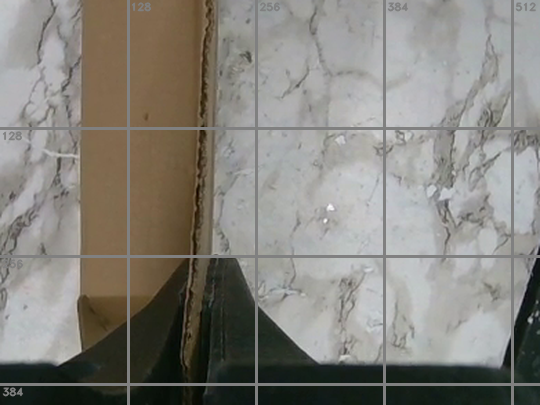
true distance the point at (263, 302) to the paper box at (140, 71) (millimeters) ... 182
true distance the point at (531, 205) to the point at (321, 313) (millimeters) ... 162
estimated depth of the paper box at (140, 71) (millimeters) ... 178
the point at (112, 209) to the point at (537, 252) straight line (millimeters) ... 298
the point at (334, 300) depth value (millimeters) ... 333
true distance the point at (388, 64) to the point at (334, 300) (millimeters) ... 158
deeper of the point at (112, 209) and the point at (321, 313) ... point at (321, 313)
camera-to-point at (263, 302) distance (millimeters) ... 323
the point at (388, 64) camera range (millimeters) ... 361
